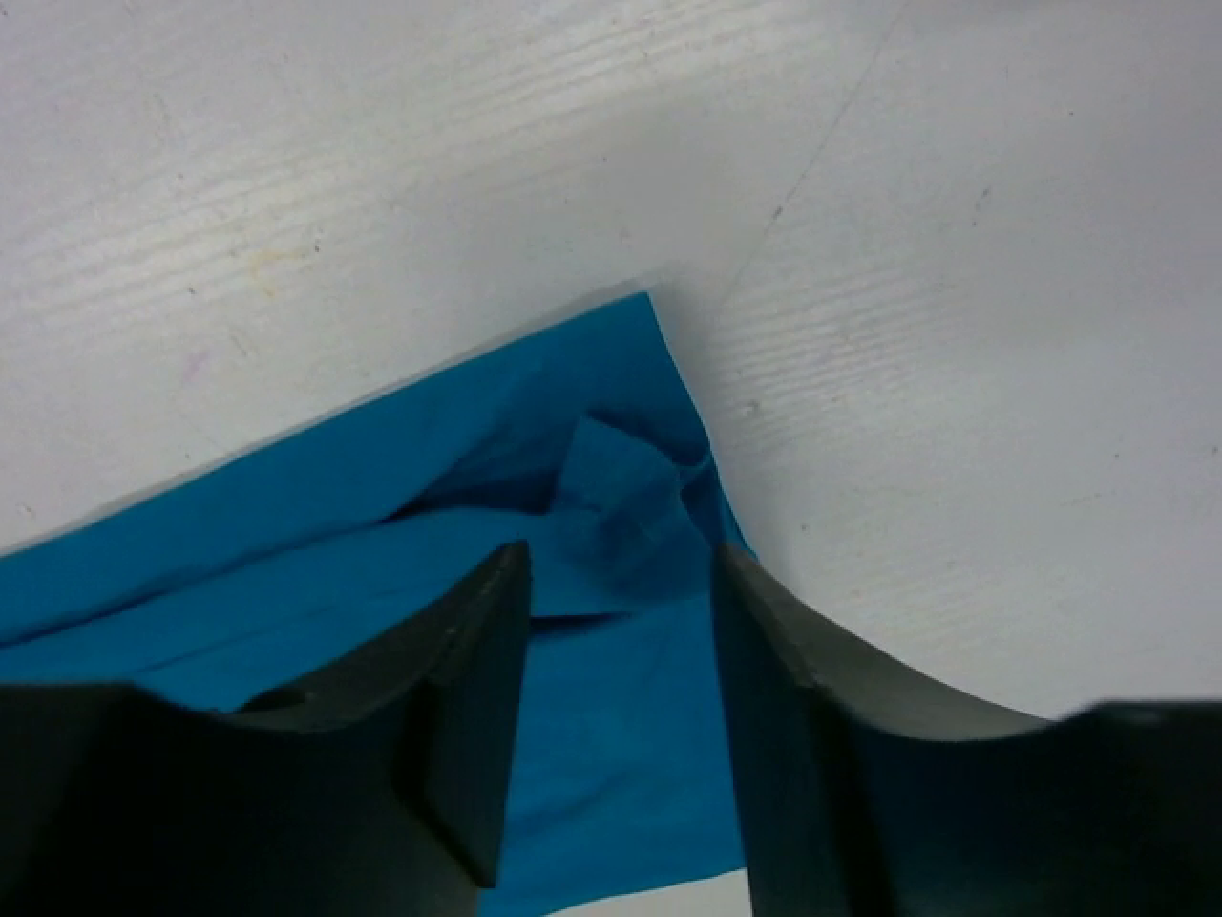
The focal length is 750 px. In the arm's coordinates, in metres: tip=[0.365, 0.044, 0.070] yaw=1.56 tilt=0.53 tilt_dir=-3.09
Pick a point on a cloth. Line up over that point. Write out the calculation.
Cloth: at (562, 440)
Where the gripper would land: (628, 472)
Gap right in the image ≈ -0.018 m
Gap up in the image ≈ 0.007 m
Image right, in the arm's axes = (cos(yaw), sin(yaw)) = (cos(1.56), sin(1.56)) = (0.011, 1.000)
Image up, in the arm's axes = (-sin(yaw), cos(yaw)) = (-1.000, 0.011)
Move = gap right × image right + gap up × image up = -0.018 × (0.011, 1.000) + 0.007 × (-1.000, 0.011) = (-0.007, -0.018) m
Target = tip + move = (0.365, 0.044) + (-0.007, -0.018) = (0.358, 0.026) m
Length of the move = √((-0.007)² + (-0.018)²) = 0.019 m
Already lined up (within 0.02 m)? 0.019 < 0.02, so yes
